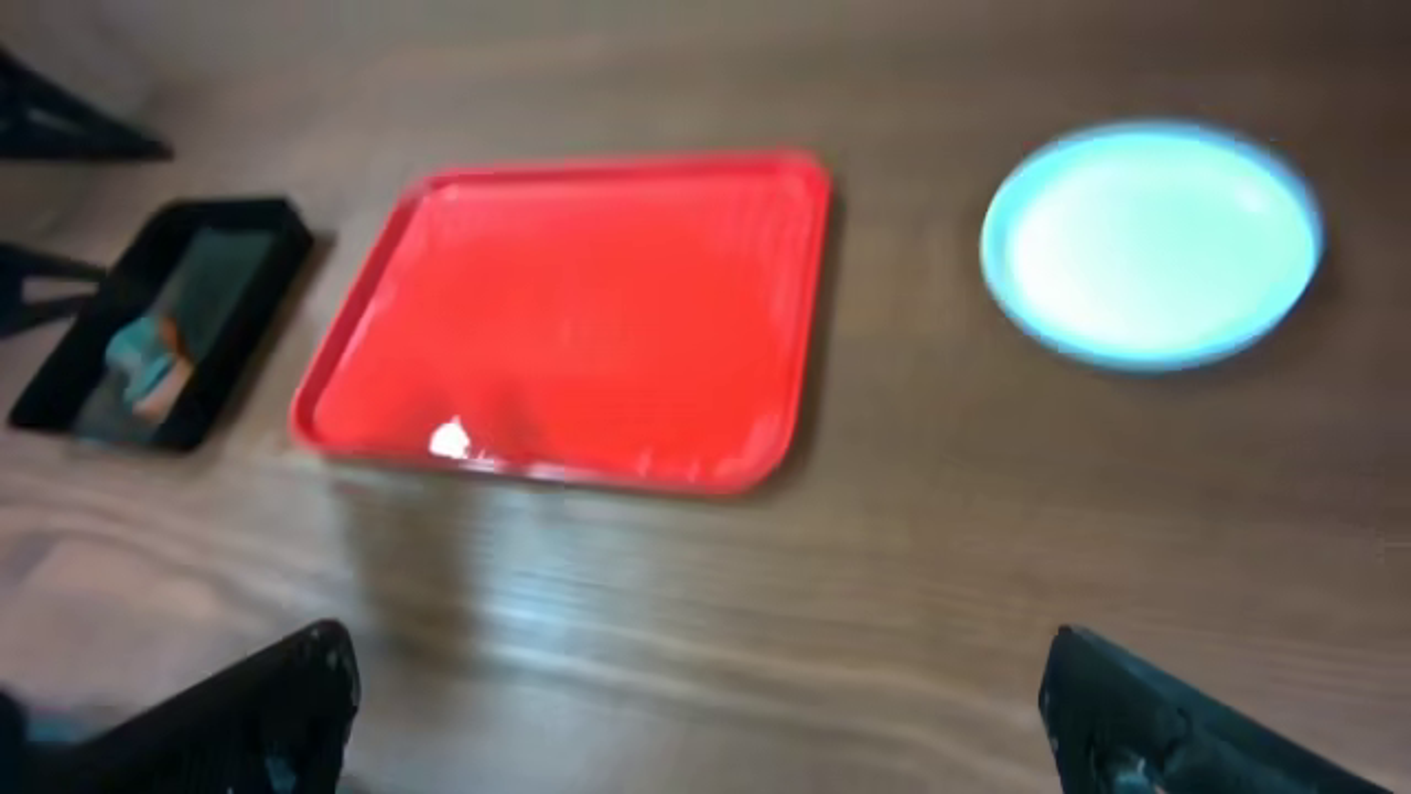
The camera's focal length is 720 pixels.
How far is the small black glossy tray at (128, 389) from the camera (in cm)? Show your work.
Actual span ≈ 26.1 cm
Edge pixels: (96, 440), (266, 198)
Span in pixels = √((266 - 96)² + (440 - 198)²) = 296 px
Distance = focal length × actual span / span in pixels = 720 × 26.1 / 296 = 63.5 cm
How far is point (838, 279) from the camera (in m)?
0.53
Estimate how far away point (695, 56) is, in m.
0.70
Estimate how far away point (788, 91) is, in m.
0.65
